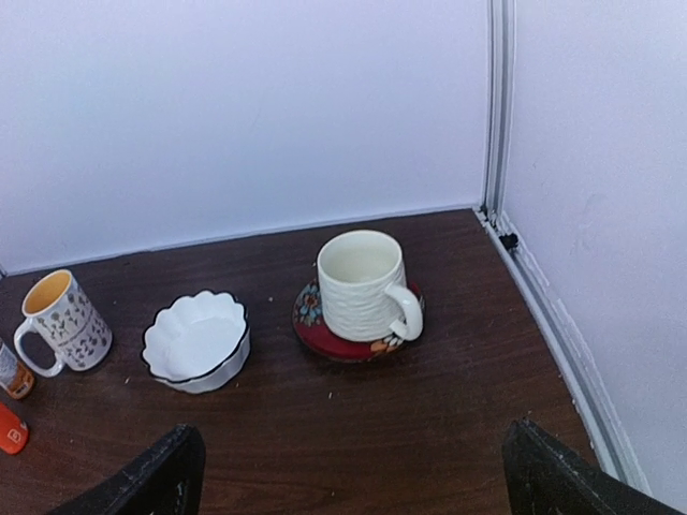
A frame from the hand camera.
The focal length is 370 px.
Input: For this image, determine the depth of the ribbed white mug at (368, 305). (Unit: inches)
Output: 14 inches.
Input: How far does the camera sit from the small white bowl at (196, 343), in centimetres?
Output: The camera is 42 centimetres from the small white bowl at (196, 343).
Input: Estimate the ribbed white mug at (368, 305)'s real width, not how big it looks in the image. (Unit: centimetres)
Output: My estimate is 9 centimetres.
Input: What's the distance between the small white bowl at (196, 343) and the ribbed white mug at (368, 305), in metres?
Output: About 0.22 metres, straight-line.
